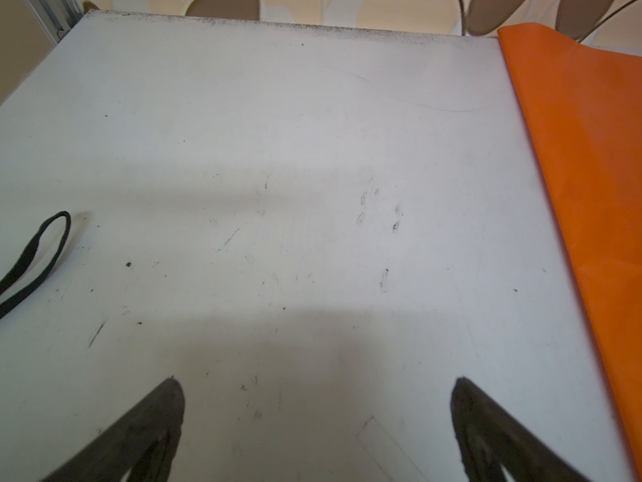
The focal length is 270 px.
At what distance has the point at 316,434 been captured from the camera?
12.5 cm

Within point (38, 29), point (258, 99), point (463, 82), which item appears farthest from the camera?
point (38, 29)

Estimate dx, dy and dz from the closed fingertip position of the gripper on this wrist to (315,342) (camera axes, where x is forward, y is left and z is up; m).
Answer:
(0.051, 0.001, 0.000)

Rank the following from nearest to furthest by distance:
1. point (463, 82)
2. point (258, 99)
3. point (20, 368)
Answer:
point (20, 368) → point (258, 99) → point (463, 82)

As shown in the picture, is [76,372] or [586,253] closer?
[76,372]

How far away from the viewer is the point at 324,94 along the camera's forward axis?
25.8 centimetres

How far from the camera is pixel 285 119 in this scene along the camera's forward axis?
236mm

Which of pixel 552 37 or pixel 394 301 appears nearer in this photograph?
pixel 394 301

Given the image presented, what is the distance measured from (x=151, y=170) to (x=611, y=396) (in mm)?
309

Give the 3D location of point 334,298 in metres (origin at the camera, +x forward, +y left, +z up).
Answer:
(0.158, -0.008, -0.032)

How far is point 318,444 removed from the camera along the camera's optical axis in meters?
0.123

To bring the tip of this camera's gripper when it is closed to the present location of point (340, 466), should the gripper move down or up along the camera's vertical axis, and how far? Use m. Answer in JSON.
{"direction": "down", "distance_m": 0.043}

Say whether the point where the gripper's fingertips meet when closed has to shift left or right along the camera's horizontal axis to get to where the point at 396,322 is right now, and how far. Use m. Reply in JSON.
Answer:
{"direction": "right", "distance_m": 0.044}

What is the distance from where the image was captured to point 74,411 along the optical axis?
0.404 ft

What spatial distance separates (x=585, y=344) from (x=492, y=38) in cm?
35.5

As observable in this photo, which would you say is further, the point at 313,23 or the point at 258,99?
the point at 313,23

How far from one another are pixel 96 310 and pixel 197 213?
0.075 meters

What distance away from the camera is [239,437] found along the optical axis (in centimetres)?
12.2

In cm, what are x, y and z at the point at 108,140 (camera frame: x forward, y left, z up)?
(21.0, 16.8, 7.4)

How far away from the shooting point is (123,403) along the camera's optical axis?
0.413 ft

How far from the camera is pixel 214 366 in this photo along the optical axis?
13.6cm

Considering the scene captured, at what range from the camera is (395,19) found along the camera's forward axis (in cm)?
35.3

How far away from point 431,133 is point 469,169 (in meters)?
0.045

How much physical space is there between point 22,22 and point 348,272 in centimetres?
45.7

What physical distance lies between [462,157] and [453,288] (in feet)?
0.382

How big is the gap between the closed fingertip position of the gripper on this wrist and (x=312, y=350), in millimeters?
49

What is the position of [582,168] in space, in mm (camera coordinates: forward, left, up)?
(226, -217, 56)
